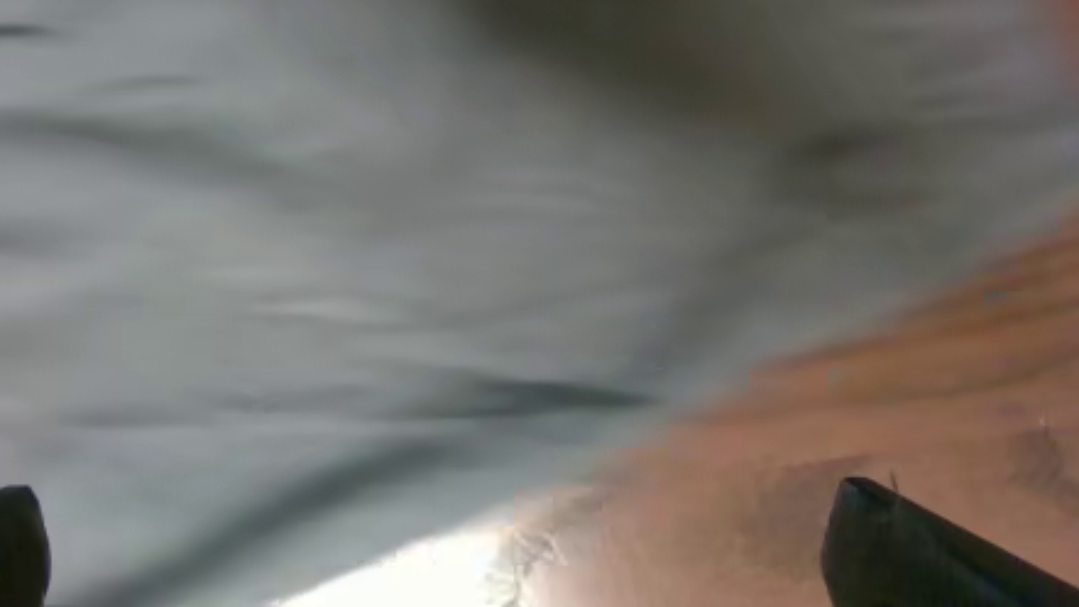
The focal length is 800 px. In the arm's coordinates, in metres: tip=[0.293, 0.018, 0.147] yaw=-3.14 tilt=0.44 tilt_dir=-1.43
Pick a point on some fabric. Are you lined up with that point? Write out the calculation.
Fabric: at (265, 165)
Going straight down, the gripper lands at: (463, 372)
Gap right in the image ~ -0.064 m
Gap up in the image ~ 0.066 m
Image right, in the arm's axes = (cos(yaw), sin(yaw)) = (cos(-3.14), sin(-3.14)) = (-1.000, -0.002)
Image up, in the arm's axes = (-sin(yaw), cos(yaw)) = (0.002, -1.000)
Move = gap right * image right + gap up * image up = -0.064 * (-1.000, -0.002) + 0.066 * (0.002, -1.000) = (0.064, -0.066) m
Target = tip + move = (0.293, 0.018) + (0.064, -0.066) = (0.357, -0.048) m
Distance to move = sqrt(0.064**2 + (-0.066)**2) = 0.092 m
Lined up (within 0.02 m)? 0.092 >= 0.02, so no
